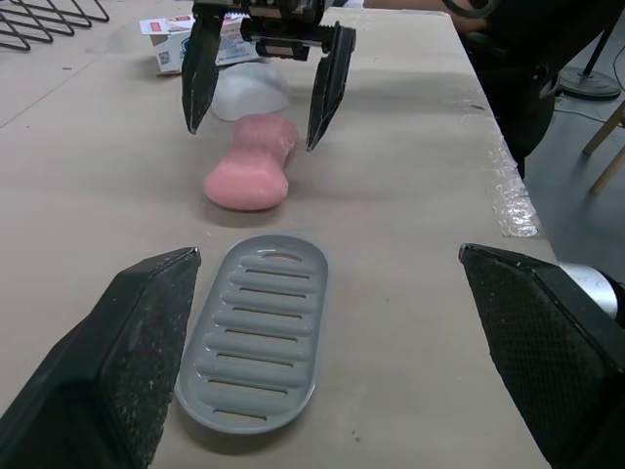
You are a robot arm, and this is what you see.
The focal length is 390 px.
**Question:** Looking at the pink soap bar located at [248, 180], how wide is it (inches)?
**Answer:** 1.6 inches.

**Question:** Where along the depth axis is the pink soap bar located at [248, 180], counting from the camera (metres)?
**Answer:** 0.212 metres.

